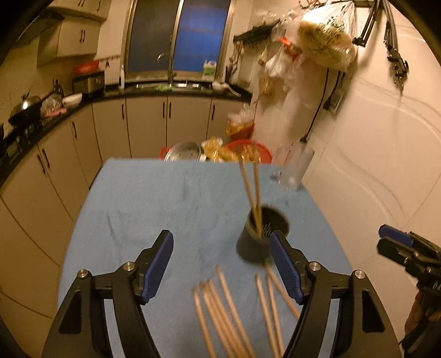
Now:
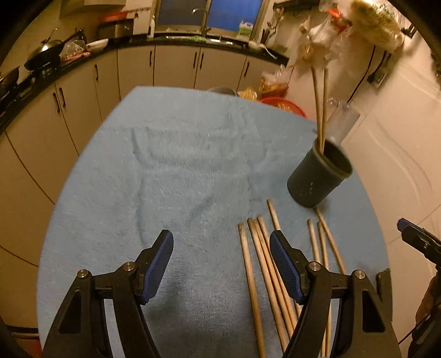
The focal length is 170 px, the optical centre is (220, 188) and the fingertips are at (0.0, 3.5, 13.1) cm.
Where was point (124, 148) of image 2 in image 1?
[103, 232]
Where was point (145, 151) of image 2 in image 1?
[119, 234]
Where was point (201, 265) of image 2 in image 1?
[167, 318]
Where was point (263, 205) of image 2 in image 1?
[213, 270]
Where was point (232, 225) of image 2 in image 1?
[187, 288]
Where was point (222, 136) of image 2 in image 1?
[179, 210]
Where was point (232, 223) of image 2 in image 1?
[187, 287]
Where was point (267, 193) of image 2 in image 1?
[216, 258]
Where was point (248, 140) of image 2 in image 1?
[202, 209]
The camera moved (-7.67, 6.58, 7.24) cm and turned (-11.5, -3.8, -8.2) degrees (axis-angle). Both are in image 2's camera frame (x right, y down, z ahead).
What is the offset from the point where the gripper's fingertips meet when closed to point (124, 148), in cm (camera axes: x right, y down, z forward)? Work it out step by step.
Same point in image 1: (103, 232)
Lens distortion: too large to triangulate
Depth ≈ 25.5 cm
Right of the camera ≈ -16.6 cm
Down from the camera ≈ -7.1 cm
Offset = (right, down, depth) − fingertips = (-16.6, -7.1, 25.5) − (0.0, 3.5, 13.1) = (-16.6, -10.6, 12.4) cm
Between the fingers? no
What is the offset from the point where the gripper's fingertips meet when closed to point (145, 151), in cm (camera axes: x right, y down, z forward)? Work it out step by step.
Same point in image 1: (119, 234)
Lens distortion: too large to triangulate
Depth ≈ 26.0 cm
Right of the camera ≈ -12.5 cm
Down from the camera ≈ -6.3 cm
Offset = (right, down, depth) − fingertips = (-12.5, -6.3, 26.0) − (0.0, 3.5, 13.1) = (-12.5, -9.8, 12.9) cm
Between the fingers? no
